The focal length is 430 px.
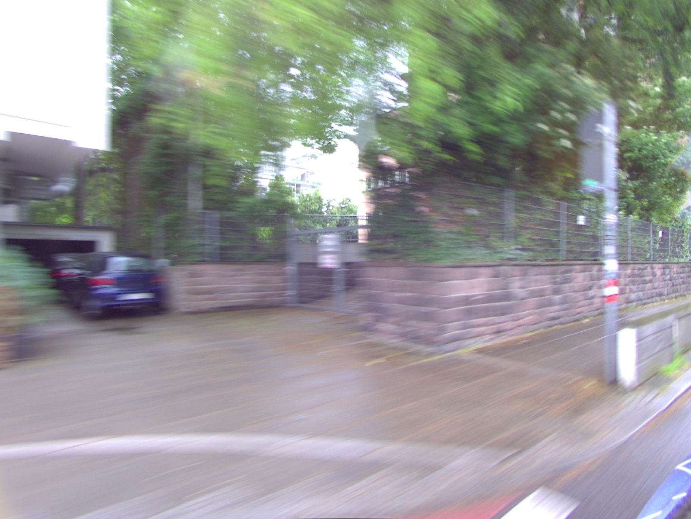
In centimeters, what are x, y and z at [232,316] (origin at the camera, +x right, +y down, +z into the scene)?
(-272, 131, 1031)

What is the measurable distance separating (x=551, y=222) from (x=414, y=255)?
402 cm

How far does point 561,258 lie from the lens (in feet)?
31.1

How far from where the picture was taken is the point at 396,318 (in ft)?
23.9

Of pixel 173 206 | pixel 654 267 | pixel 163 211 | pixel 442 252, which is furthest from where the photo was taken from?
pixel 654 267

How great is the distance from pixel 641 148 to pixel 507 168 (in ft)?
29.4

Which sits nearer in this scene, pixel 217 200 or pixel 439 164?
pixel 439 164

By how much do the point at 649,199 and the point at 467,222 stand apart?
1132 cm

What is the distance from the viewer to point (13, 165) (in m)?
9.70

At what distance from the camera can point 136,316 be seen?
10421 mm

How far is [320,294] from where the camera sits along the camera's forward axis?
44.4 ft

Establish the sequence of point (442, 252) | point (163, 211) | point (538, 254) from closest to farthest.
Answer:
point (442, 252), point (538, 254), point (163, 211)

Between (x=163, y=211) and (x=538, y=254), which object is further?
(x=163, y=211)

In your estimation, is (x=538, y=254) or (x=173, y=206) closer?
(x=538, y=254)

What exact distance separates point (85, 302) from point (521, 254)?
968 centimetres

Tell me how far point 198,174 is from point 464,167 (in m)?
7.10

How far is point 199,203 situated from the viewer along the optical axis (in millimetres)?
11510

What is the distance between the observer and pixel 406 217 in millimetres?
7135

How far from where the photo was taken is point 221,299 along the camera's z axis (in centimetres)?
1102

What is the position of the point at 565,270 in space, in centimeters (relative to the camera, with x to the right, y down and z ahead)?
(479, 22, 934)

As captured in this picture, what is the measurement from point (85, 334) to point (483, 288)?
7200 millimetres

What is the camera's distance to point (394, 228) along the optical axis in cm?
737

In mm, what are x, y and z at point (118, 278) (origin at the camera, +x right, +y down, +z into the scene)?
(-5081, 405, 9590)
